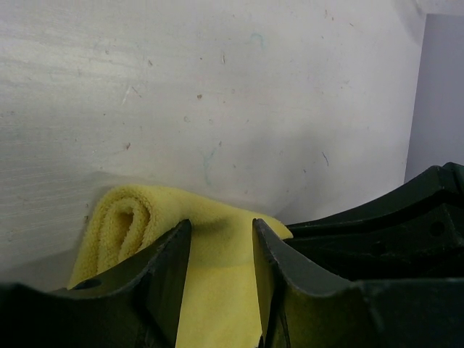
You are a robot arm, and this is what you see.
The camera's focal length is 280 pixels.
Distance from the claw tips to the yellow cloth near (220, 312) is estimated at 68 mm.
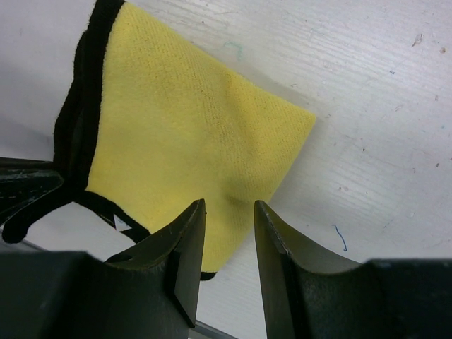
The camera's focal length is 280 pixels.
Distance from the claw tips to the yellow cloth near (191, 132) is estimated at 51 mm.
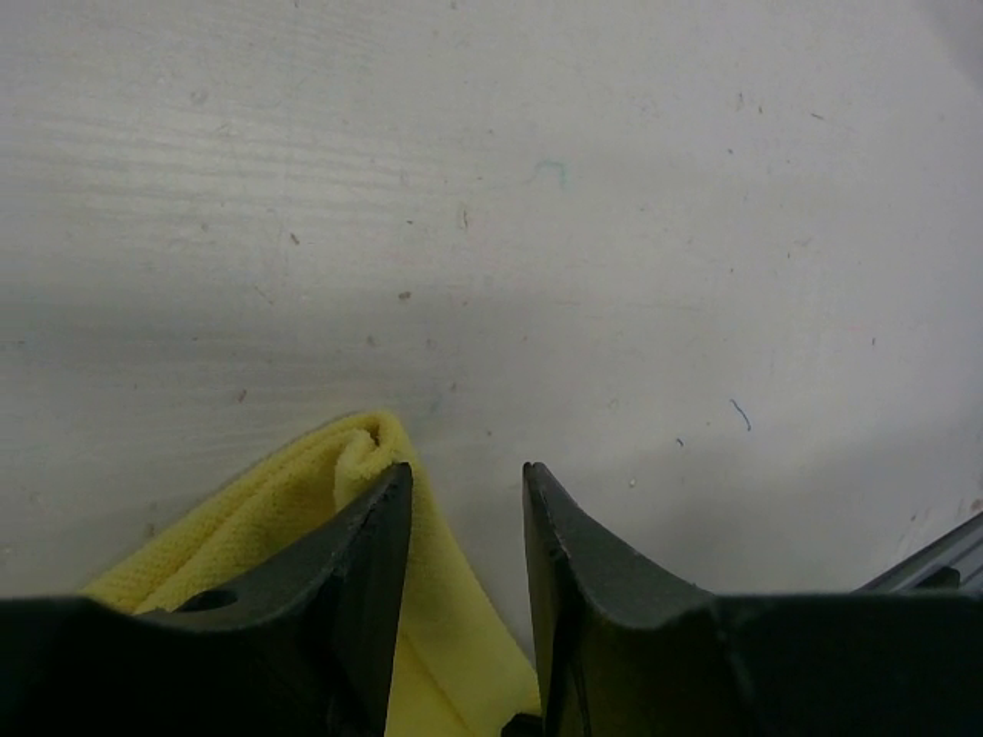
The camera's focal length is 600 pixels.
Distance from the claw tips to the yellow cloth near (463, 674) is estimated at 71 mm.
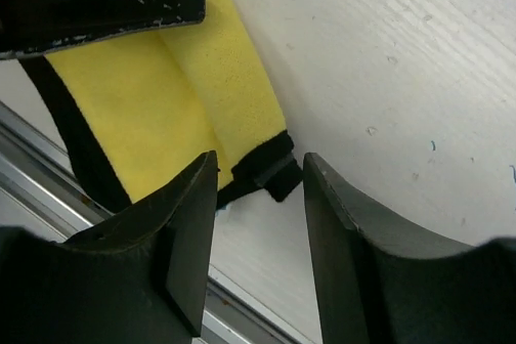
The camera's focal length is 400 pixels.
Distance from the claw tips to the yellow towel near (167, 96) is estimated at 77 mm.
